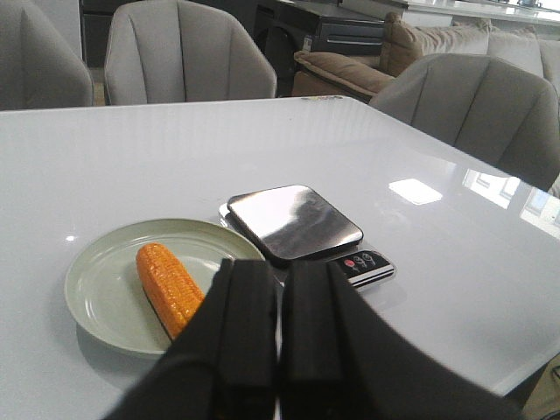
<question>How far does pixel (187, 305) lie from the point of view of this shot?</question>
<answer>372 millimetres.</answer>
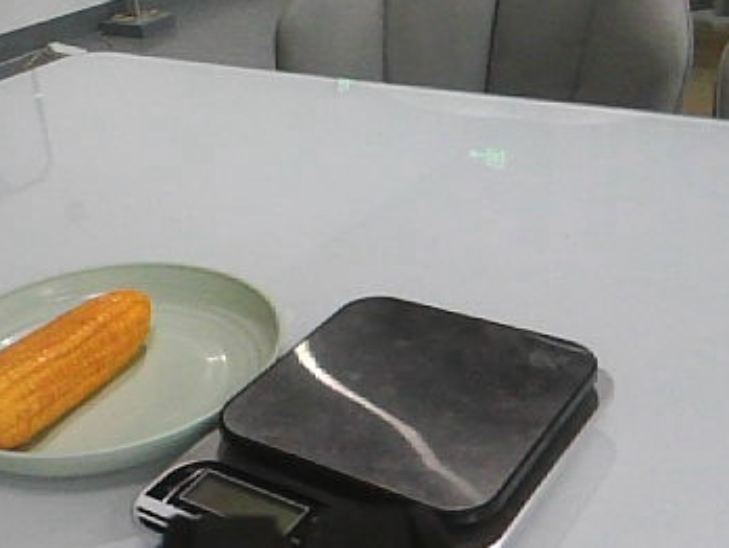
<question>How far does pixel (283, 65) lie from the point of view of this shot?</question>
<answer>1268 millimetres.</answer>
